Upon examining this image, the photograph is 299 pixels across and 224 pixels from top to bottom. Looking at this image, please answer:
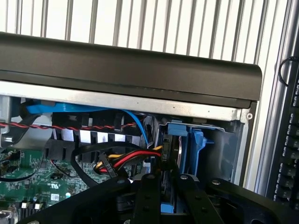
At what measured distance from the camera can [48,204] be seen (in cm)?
30.4

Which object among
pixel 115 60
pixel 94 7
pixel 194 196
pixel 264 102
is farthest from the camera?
pixel 264 102

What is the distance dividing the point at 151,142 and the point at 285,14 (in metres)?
0.32

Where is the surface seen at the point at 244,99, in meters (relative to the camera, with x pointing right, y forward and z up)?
(0.074, 0.143, 0.011)

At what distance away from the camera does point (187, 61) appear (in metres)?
0.14

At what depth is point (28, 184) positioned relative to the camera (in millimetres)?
299

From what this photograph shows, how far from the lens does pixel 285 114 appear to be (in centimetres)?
31.1

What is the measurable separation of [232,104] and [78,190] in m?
0.28

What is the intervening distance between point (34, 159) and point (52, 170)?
3.4 centimetres

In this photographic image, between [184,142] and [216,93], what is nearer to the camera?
[216,93]

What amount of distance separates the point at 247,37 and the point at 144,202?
33.1cm

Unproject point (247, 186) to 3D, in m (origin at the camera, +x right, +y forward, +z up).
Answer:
(0.182, 0.337, -0.135)

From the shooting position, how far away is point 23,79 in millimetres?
137

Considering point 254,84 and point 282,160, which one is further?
point 282,160

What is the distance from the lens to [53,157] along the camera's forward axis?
0.723ft

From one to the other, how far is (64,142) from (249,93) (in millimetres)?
201

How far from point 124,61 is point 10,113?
10.3cm

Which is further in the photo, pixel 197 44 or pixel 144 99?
pixel 197 44

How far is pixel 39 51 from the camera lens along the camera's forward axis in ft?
0.44

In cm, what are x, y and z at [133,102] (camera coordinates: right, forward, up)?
(-1.2, 14.1, 0.9)

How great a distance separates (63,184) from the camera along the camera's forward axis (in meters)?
0.30

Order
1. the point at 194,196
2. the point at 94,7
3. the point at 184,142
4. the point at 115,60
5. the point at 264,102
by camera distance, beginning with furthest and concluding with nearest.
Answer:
the point at 264,102 > the point at 94,7 > the point at 184,142 > the point at 115,60 > the point at 194,196

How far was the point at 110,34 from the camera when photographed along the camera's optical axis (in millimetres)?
304
